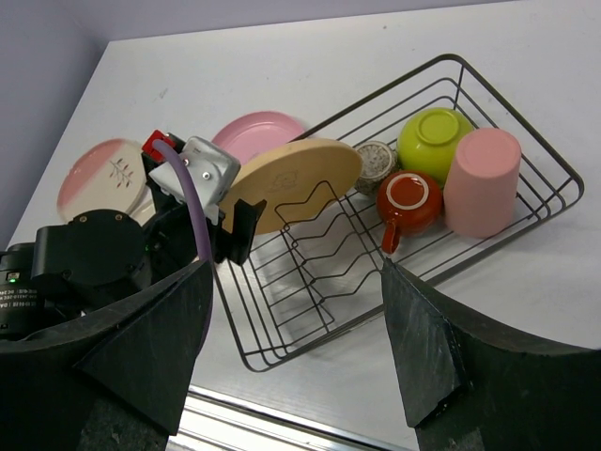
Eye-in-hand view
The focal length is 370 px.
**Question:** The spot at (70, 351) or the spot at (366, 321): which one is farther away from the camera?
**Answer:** the spot at (366, 321)

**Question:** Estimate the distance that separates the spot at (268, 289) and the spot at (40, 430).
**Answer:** 0.491 m

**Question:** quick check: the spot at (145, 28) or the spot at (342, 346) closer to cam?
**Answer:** the spot at (342, 346)

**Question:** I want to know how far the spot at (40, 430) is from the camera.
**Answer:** 0.060 m

